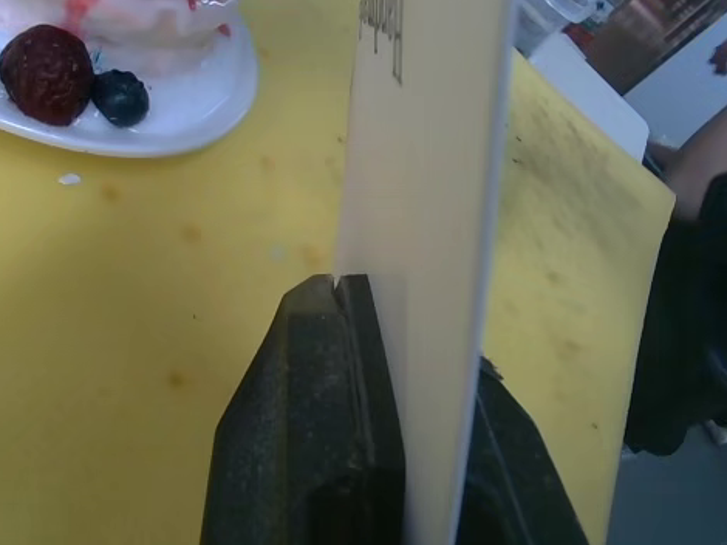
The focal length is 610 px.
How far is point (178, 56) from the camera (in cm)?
15.7
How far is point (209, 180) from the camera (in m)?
0.166
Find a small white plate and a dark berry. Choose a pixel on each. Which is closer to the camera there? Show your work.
Small white plate: at (198, 104), depth: about 16.3 cm
Dark berry: at (44, 67), depth: about 12.4 cm
Comparison: 12.4 < 16.3
Closer: dark berry
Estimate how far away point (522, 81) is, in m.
0.384
